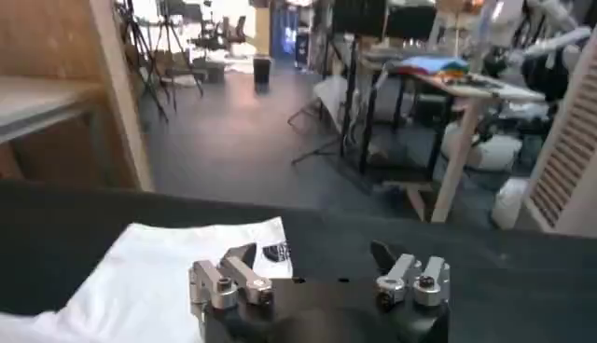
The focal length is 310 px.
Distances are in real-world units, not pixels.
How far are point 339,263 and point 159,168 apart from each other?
7.293ft

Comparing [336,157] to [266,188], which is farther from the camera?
[336,157]

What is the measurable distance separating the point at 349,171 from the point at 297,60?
4.731m

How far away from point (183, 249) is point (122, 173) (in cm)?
90.5

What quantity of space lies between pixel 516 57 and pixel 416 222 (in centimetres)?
224.7

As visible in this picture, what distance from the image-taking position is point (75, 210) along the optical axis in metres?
0.376

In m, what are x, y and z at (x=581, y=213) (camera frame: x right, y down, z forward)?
(0.803, 0.109, 0.859)

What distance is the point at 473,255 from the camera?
341 mm

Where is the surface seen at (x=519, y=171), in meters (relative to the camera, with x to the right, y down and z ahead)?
(1.789, -0.032, 2.463)

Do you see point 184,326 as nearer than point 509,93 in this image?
Yes

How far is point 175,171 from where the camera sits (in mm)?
2205

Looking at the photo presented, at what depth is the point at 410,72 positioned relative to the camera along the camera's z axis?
1.590m

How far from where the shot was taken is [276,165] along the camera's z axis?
2.364m

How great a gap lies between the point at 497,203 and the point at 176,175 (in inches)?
82.45

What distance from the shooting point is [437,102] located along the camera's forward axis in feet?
11.523

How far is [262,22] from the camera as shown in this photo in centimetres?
613.0

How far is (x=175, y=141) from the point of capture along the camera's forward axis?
2712 mm

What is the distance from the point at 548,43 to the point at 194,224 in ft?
8.315

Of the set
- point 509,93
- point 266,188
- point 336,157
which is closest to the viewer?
point 509,93

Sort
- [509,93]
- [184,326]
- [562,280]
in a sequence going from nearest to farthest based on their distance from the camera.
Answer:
[184,326]
[562,280]
[509,93]

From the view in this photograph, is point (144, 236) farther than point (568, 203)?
No

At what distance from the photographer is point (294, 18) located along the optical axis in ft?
21.208

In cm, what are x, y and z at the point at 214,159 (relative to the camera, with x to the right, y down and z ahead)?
(-68.6, -12.6, 240.4)
